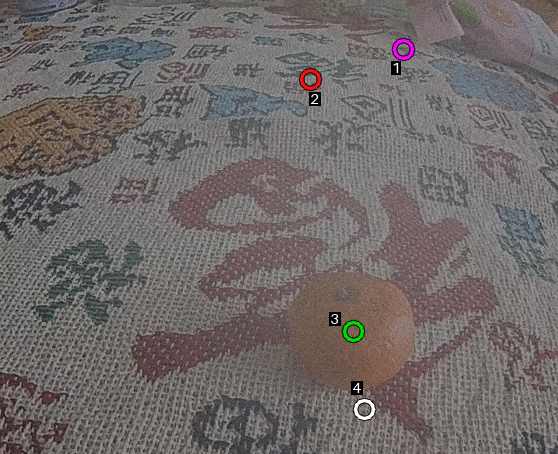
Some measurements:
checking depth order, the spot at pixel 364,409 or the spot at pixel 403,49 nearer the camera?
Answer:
the spot at pixel 364,409
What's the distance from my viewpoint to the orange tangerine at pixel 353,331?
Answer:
about 12 centimeters
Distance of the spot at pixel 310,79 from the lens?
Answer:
about 31 centimeters
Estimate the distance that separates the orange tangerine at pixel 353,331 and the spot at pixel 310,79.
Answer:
about 23 centimeters
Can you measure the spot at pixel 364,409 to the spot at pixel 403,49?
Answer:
about 36 centimeters
